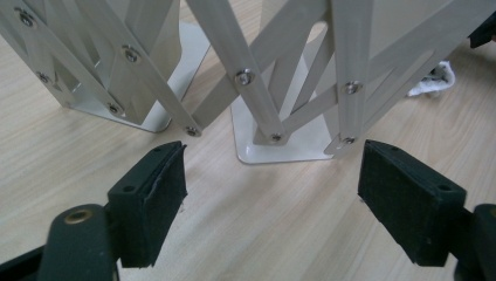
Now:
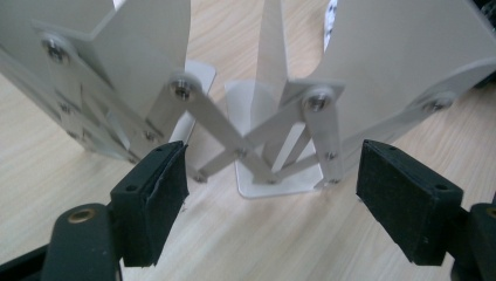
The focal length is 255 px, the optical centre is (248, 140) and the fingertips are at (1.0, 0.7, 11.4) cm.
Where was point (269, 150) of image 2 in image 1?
[278, 79]
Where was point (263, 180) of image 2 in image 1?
[267, 134]
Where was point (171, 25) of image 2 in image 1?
out of view
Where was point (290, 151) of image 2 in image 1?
[304, 81]
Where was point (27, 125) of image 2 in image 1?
out of view
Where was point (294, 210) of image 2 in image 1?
[300, 179]
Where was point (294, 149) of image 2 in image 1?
[309, 76]
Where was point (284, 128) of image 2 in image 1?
[302, 34]
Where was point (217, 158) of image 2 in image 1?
[214, 92]
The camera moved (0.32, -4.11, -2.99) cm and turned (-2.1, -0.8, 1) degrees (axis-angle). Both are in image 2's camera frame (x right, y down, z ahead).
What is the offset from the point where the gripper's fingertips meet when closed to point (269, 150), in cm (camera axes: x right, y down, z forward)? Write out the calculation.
Same point in image 1: (278, 79)
Lens distortion: small
With the camera's turn undone = (278, 79) rotated by (2.1, 0.8, -1) degrees = (281, 68)
Shift in y = 68 - 150 = -82 px
Pixels from centre = 68 - 140 = -72 px
Depth = (focal length * move down - pixels from centre * move ahead) / shift = (255 * (-4.11) - (-72) * (-2.99)) / (-82) = (-1048.05 - 215.28) / (-82) = -1263.33 / (-82) = 15.4 cm
Right of the camera = (x - centre x) * depth / focal length = (269 - 248) * 15.4 / 255 = 1.3 cm
Down from the camera = (y - centre y) * depth / focal length = (150 - 140) * 15.4 / 255 = 0.6 cm
From the fingertips = (right, down, depth) - fingertips = (1.3, 0.6, 15.4) - (1.0, 0.7, 11.4) = (0.3, -0.1, 4.0) cm
Between the fingers? no
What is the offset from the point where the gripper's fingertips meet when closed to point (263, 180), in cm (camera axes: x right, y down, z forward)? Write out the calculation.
Same point in image 1: (267, 134)
Lens distortion: small
With the camera's turn undone = (267, 134) rotated by (2.1, 0.8, -1) degrees = (270, 124)
Shift in y = 124 - 180 = -56 px
Pixels from centre = 124 - 140 = -16 px
Depth = (focal length * move down - pixels from centre * move ahead) / shift = (255 * (-4.11) - (-16) * (-2.99)) / (-56) = (-1048.05 - 47.84) / (-56) = -1095.89 / (-56) = 19.6 cm
Right of the camera = (x - centre x) * depth / focal length = (263 - 248) * 19.6 / 255 = 1.2 cm
Down from the camera = (y - centre y) * depth / focal length = (180 - 140) * 19.6 / 255 = 3.1 cm
From the fingertips = (right, down, depth) - fingertips = (1.2, 3.1, 19.6) - (1.0, 0.7, 11.4) = (0.2, 2.4, 8.2) cm
Between the fingers? no
